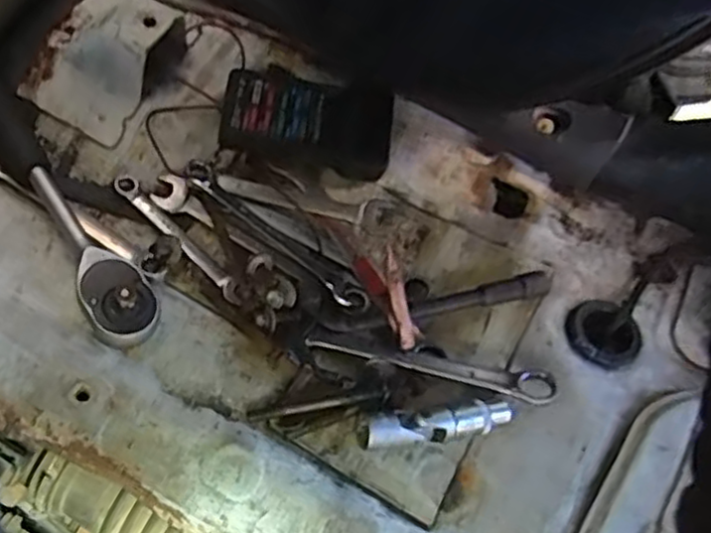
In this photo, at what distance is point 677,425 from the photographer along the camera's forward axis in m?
0.464

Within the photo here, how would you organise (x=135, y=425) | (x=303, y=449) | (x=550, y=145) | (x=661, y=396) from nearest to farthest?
(x=135, y=425), (x=303, y=449), (x=661, y=396), (x=550, y=145)

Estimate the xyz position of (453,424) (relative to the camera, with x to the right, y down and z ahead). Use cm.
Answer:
(5.5, 9.5, 43.4)

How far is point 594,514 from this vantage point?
1.404ft

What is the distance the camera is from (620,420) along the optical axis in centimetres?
46.7

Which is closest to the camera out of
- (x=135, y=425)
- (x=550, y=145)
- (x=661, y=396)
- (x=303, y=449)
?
(x=135, y=425)

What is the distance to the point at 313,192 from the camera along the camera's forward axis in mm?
503

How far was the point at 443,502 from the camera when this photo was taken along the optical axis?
43.4 cm

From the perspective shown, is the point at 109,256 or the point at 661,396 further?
the point at 661,396

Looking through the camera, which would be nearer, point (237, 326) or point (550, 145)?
point (237, 326)

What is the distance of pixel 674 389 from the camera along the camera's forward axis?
48.1 centimetres

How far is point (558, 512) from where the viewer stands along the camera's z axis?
43.1 centimetres

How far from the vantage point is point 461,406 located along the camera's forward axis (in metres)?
0.444

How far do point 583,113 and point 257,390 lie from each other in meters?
0.293

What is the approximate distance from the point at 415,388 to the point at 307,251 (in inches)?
4.58

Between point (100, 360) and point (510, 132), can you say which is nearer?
point (100, 360)

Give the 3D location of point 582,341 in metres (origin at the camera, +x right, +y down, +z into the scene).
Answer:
(0.139, 0.049, 0.486)

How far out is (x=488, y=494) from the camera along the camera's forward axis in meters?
0.438

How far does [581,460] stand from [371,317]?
149 mm

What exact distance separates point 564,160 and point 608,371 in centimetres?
15.0

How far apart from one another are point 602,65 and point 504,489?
9.50 inches

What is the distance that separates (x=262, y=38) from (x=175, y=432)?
31.2 cm

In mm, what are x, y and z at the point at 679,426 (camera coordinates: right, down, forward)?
(187, 97, 464)
